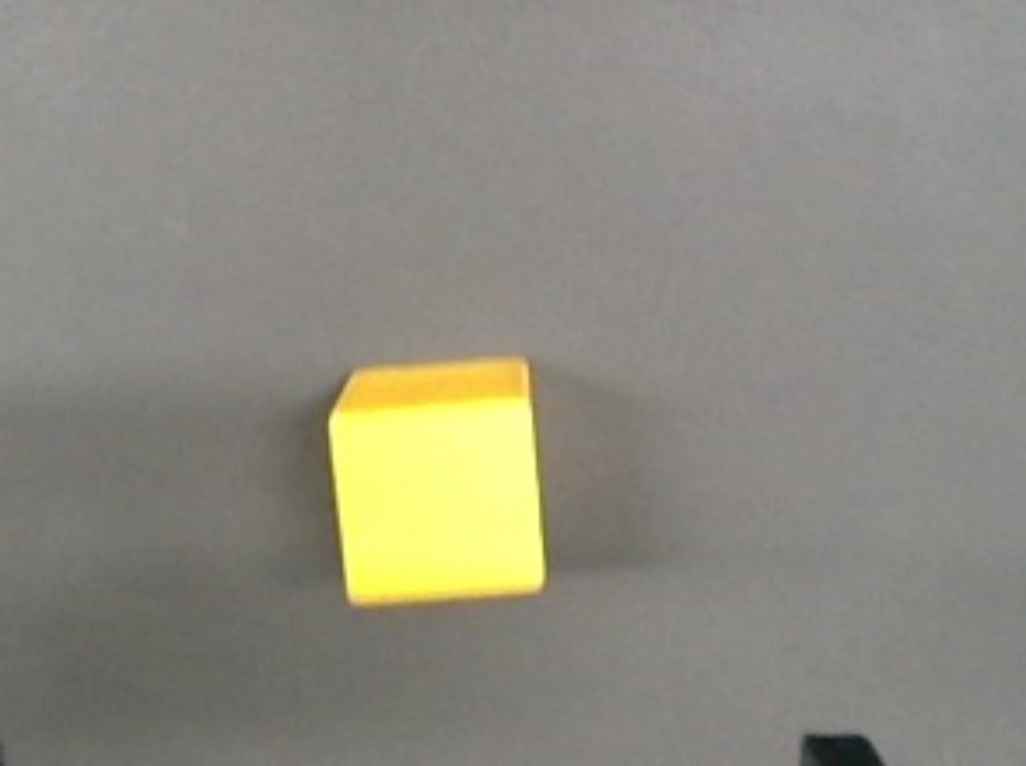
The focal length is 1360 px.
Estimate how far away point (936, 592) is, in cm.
39.0
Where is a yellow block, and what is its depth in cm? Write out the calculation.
Pixel: (435, 466)
Edge pixels: (337, 490), (536, 474)
Apparent size = sqrt((536 - 337)^2 + (490 - 474)^2) = 200 px
Actual size: about 4.8 cm
Depth = focal length * actual size / apparent size = 1360 * 4.8 / 200 = 32.6 cm
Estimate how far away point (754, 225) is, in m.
0.374
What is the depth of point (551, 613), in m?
0.392
